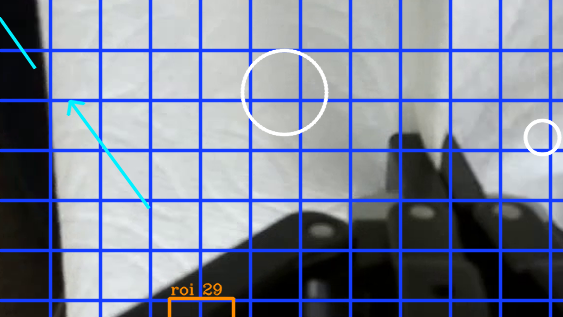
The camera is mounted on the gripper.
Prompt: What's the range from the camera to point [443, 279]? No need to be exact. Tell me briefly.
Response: The distance between the lens and point [443, 279] is 10 cm.

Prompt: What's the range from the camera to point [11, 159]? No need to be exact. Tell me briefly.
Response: The z-distance from the camera to point [11, 159] is 40 cm.

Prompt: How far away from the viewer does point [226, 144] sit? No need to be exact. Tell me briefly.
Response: Along the camera's viewing axis, point [226, 144] is 19 cm out.

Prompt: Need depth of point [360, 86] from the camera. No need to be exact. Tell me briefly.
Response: Measured from the camera, point [360, 86] is 18 cm away.

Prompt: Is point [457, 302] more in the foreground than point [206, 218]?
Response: Yes

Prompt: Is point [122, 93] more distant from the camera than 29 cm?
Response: No

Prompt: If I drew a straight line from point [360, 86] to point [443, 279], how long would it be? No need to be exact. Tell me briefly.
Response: Point [443, 279] lies at a distance from point [360, 86] of about 8 cm.

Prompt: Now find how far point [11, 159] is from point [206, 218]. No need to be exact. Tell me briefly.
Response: Measured point to point, point [206, 218] and point [11, 159] are 24 cm apart.

